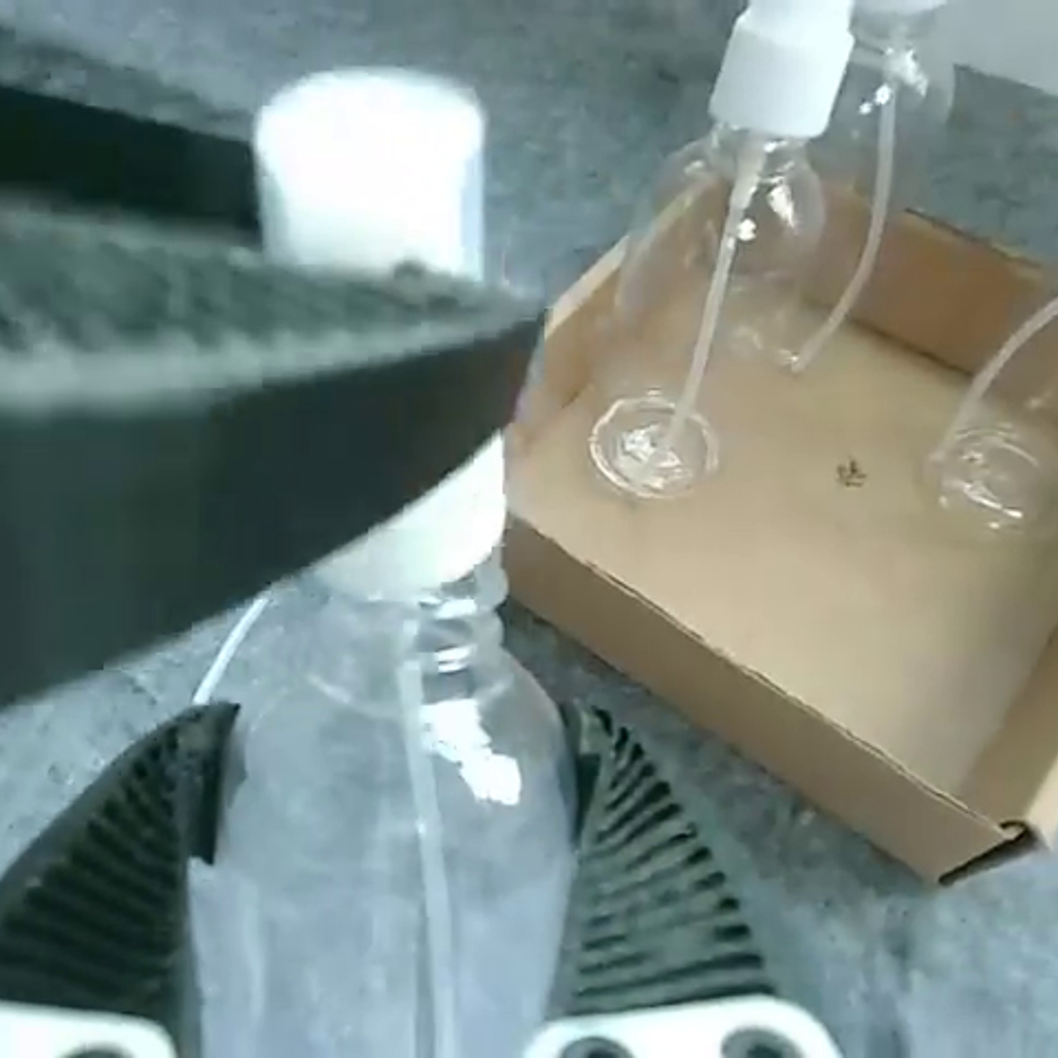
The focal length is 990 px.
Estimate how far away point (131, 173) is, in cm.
10.2
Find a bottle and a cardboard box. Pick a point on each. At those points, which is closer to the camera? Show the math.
Bottle: pixel (728, 225), depth: about 20.8 cm
Cardboard box: pixel (904, 662), depth: about 24.6 cm
Depths: 20.8 < 24.6
Closer: bottle
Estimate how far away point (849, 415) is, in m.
0.29
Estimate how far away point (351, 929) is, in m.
0.11
